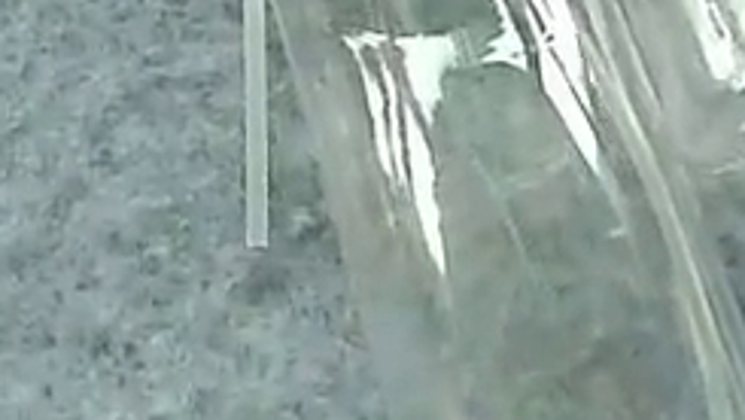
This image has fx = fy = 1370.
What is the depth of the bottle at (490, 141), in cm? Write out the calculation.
True size ≈ 4.6 cm
Endpoints: (326, 191), (632, 99)
Apparent size = √((632 − 326)² + (191 − 99)²) = 320 px
Depth = focal length × true size ÷ apparent size = 1370 × 4.6 ÷ 320 = 19.7 cm
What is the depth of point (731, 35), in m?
0.198
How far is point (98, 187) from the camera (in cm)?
19.3
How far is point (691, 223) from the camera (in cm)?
18.9
